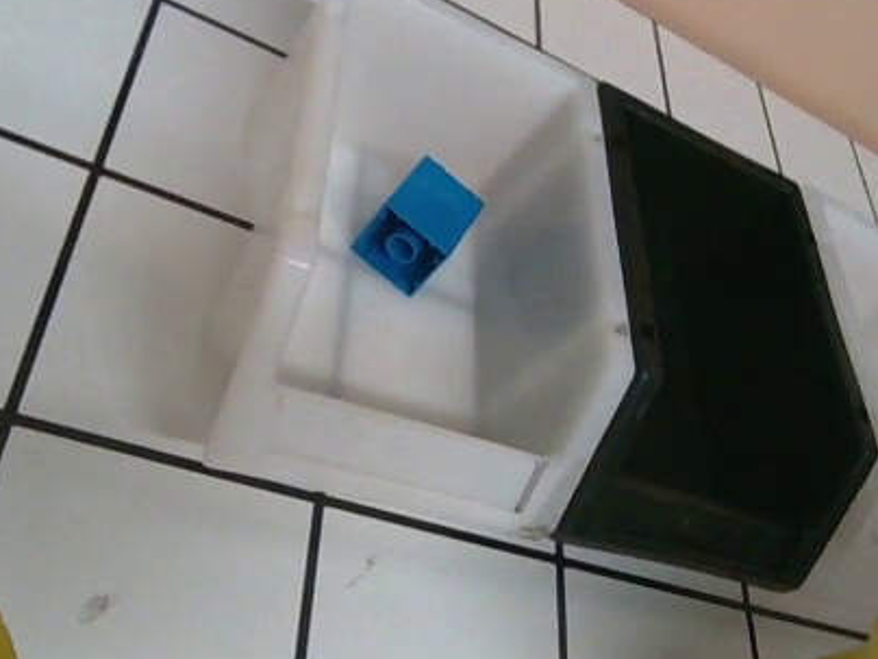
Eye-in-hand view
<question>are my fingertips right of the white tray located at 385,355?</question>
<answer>yep</answer>
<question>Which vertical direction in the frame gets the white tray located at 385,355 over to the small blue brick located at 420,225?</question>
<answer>up</answer>
